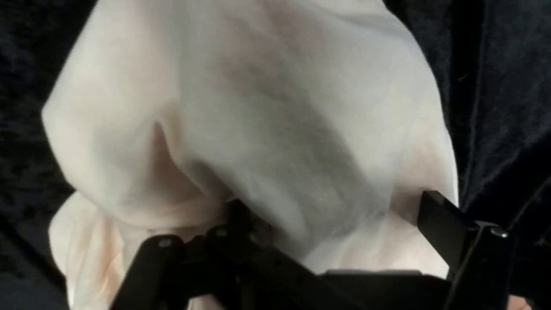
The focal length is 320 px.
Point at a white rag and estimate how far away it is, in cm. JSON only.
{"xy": [259, 101], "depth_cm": 13.0}
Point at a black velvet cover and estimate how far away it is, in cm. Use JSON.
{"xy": [484, 38], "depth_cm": 19.0}
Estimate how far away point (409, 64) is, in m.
0.144
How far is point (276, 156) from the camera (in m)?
0.132
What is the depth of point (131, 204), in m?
0.132
